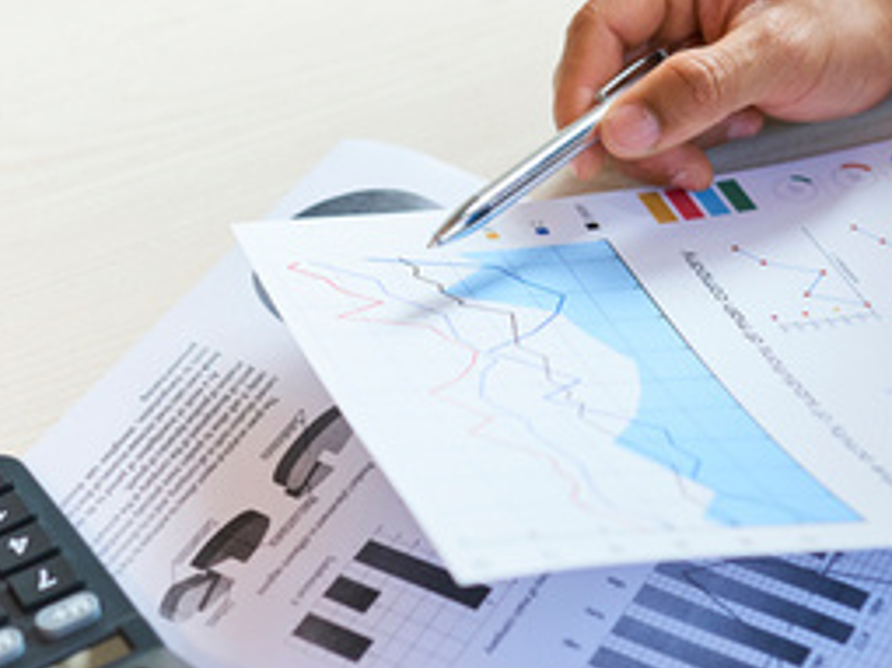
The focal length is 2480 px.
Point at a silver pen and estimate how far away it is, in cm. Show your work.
Position in the image: (540, 159)
Edges: (432, 246), (666, 54)
Size in the image = √((666 - 432)² + (246 - 54)²) = 303 px
True size ≈ 8.8 cm
Depth = focal length · true size / size in the image = 2480 · 8.8 / 303 = 72.0 cm
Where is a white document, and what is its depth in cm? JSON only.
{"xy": [820, 347], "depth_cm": 68.6}
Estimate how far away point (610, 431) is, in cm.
64.5
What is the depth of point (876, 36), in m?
0.789
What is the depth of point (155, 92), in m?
0.819
